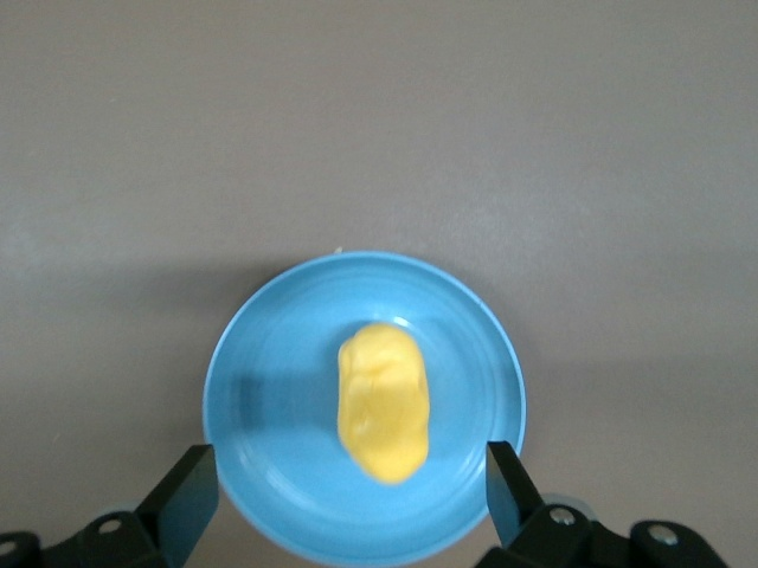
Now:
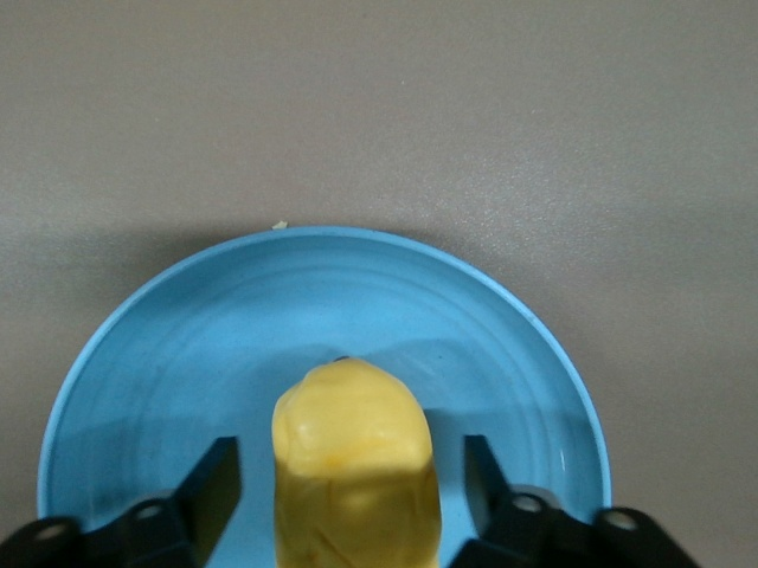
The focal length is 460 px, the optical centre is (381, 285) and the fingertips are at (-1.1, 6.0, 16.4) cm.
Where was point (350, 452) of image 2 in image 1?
[383, 366]
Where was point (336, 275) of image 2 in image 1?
[371, 280]
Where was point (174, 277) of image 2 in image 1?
[280, 281]
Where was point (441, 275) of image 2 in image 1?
[431, 280]
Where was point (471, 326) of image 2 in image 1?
[449, 310]
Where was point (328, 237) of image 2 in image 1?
[366, 258]
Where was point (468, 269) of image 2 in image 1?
[446, 276]
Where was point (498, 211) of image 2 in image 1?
[465, 242]
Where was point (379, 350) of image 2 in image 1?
[395, 323]
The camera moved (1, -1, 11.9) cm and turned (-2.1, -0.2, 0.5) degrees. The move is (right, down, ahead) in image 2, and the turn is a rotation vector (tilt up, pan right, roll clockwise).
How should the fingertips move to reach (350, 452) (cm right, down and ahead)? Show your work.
Match in image 1: (383, 366)
Lens distortion: small
With the camera's turn undone = (383, 366) rotated by (2.1, 0.2, -0.5) degrees = (385, 349)
Shift in y = 349 − 452 = -103 px
Pixels from centre = 349 − 285 = 64 px
Depth = (focal length × move down − pixels from centre × move ahead) ÷ shift = (460 × (-1) − 64 × 11.9) ÷ (-103) = (-460 − 761.6) ÷ (-103) = -1221.6 ÷ (-103) = 11.9 cm
Right of the camera = (x − centre x) × depth ÷ focal length = (350 − 381) × 11.9 ÷ 460 = -0.8 cm
Down from the camera = (y − centre y) × depth ÷ focal length = (452 − 285) × 11.9 ÷ 460 = 4.3 cm
Offset = (right, down, depth) − fingertips = (-0.8, 4.3, 11.9) − (-1.1, 6.0, 16.4) = (0.3, -1.7, -4.5) cm
Between the fingers? no
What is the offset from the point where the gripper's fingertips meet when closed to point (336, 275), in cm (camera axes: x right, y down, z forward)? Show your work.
Match in image 1: (371, 280)
Lens distortion: small
With the camera's turn undone = (371, 280) rotated by (2.1, 0.2, -0.5) degrees = (372, 263)
Shift in x = 372 − 336 = 36 px
Pixels from centre = 372 − 381 = -9 px
Depth = (focal length × move right − pixels from centre × move ahead) ÷ shift = (460 × 1 − (-9) × 11.9) ÷ 36 = (460 − (-107.1)) ÷ 36 = 567.1 ÷ 36 = 15.8 cm
Right of the camera = (x − centre x) × depth ÷ focal length = (336 − 381) × 15.8 ÷ 460 = -1.5 cm
Down from the camera = (y − centre y) × depth ÷ focal length = (275 − 285) × 15.8 ÷ 460 = -0.3 cm
Offset = (right, down, depth) − fingertips = (-1.5, -0.3, 15.8) − (-1.1, 6.0, 16.4) = (-0.4, -6.3, -0.6) cm
Between the fingers? no
